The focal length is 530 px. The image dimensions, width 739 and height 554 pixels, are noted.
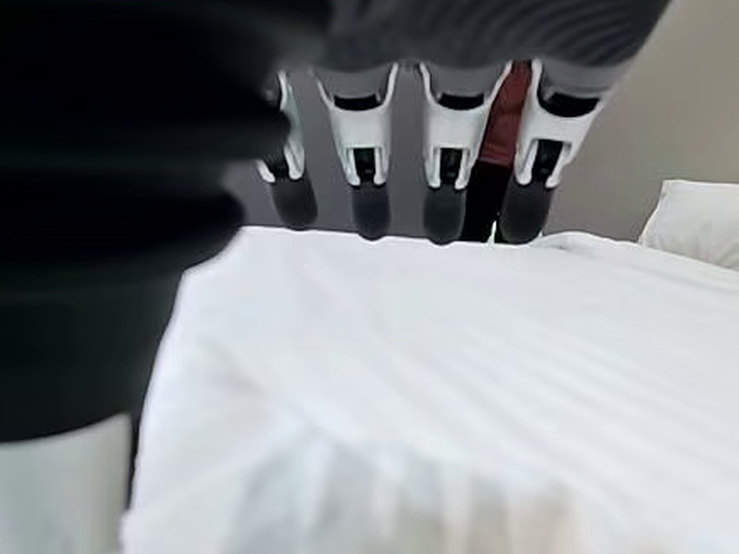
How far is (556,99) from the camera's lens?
122 millimetres

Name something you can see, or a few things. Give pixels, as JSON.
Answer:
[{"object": "striped duvet", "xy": [583, 395]}]

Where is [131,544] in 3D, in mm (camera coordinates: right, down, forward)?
(-75, 84, 165)

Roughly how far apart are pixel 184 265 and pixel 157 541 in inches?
5.61

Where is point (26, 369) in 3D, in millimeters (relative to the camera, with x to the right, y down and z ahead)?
(-35, 10, 56)

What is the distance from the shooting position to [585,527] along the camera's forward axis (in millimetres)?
193

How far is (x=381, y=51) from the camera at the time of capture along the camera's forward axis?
92 millimetres

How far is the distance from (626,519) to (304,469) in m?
0.13

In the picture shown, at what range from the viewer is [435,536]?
0.595 ft

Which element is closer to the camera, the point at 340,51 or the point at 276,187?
the point at 340,51

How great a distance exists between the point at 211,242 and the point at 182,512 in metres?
0.15

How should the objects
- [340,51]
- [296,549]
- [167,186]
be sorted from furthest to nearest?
[296,549] → [340,51] → [167,186]

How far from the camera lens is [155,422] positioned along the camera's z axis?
22.9 centimetres

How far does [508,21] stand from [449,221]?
104 millimetres

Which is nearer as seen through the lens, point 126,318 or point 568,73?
point 126,318

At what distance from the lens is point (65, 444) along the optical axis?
0.216 feet

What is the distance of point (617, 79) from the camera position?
104 millimetres

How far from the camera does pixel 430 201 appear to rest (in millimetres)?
181
